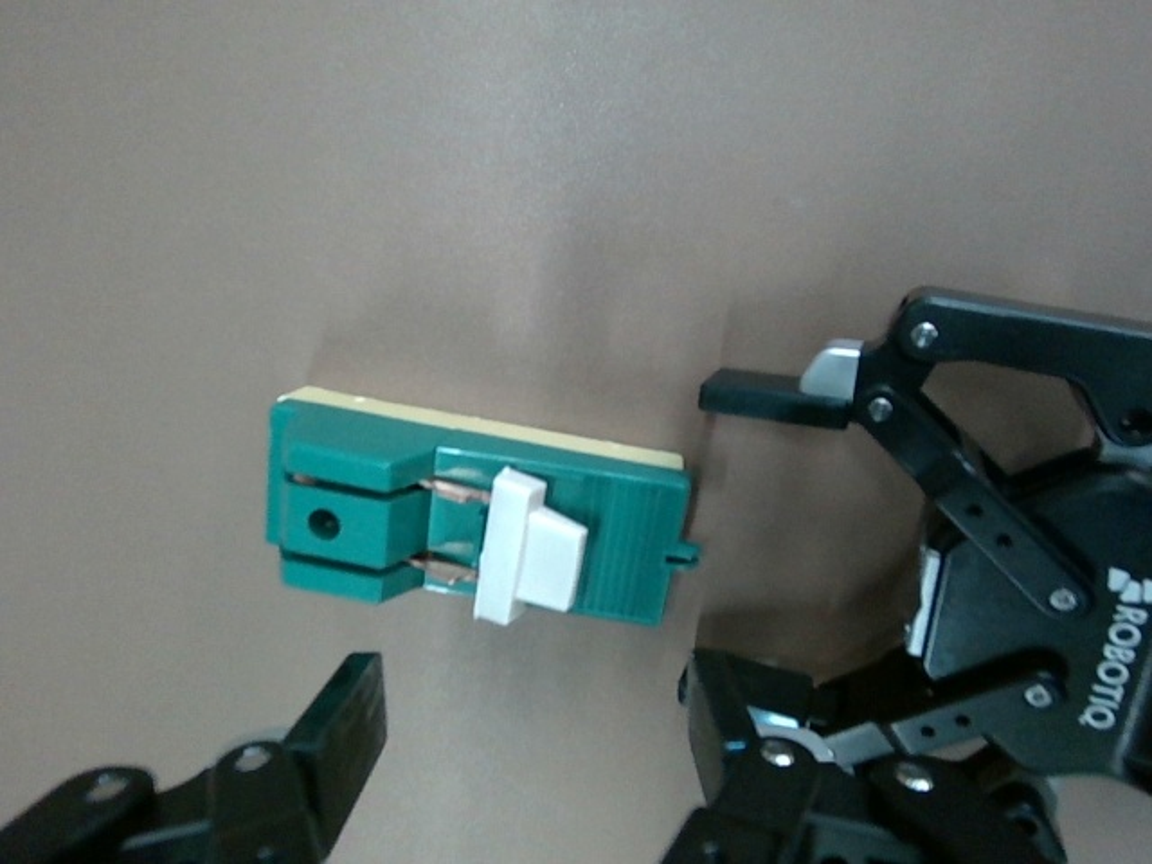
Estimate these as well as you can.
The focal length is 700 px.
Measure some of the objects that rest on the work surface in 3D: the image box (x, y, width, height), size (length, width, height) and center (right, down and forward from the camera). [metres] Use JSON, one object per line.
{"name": "green plastic switch", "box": [266, 387, 431, 238], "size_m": [0.116, 0.043, 0.046], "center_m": [-0.027, 0.021, 0.192]}

